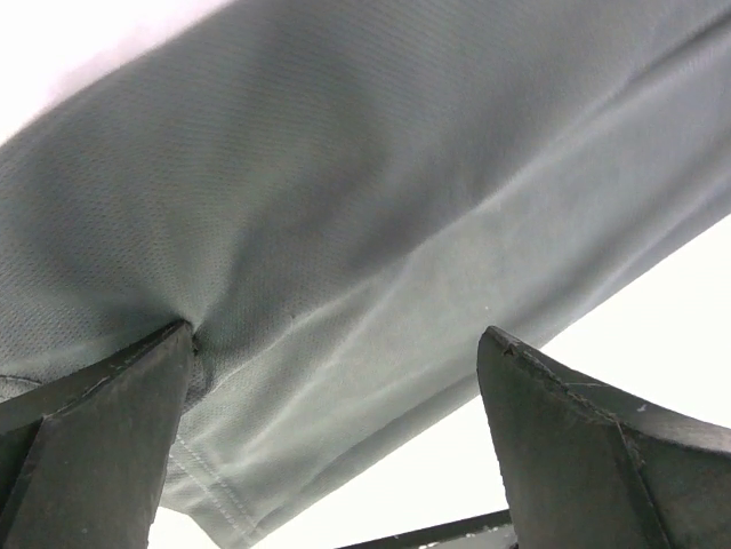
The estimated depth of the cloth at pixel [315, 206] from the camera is 139 mm.
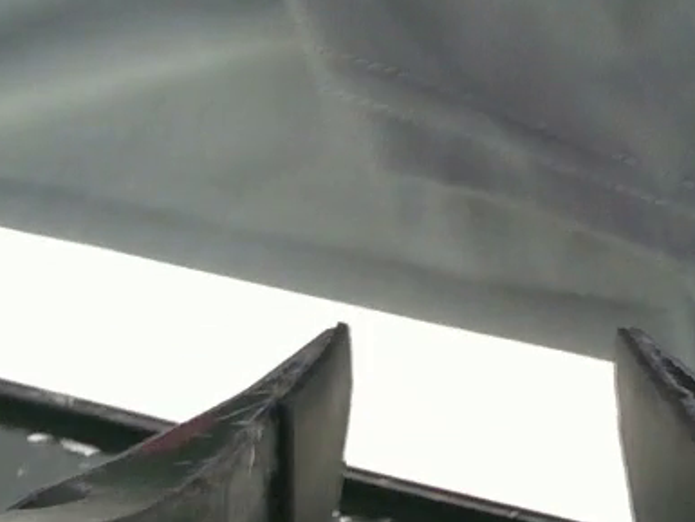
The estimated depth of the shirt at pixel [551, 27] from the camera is 168 mm.
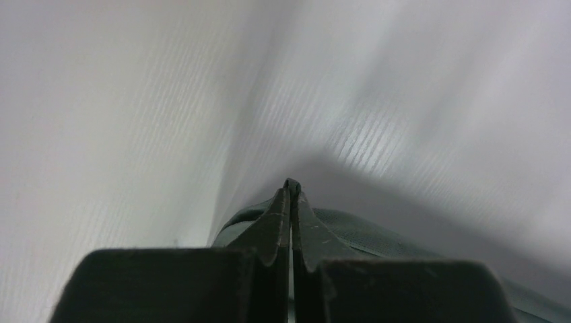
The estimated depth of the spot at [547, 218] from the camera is 255 mm.
